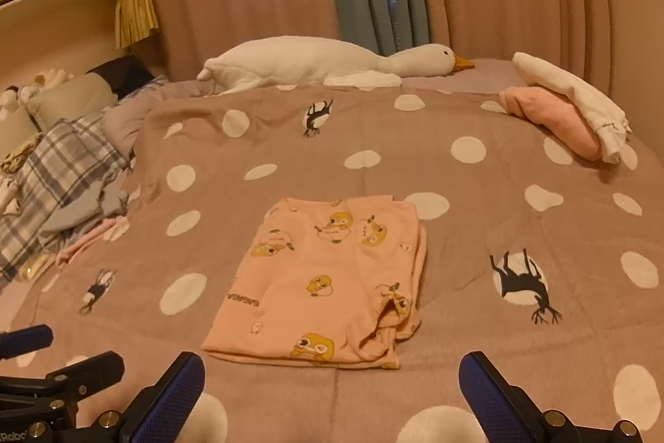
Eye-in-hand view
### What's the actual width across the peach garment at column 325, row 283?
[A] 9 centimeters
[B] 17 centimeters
B

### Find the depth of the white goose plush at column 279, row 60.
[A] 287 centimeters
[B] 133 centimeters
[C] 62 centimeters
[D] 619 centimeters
C

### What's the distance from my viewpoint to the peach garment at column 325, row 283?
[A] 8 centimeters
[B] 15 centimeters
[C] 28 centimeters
C

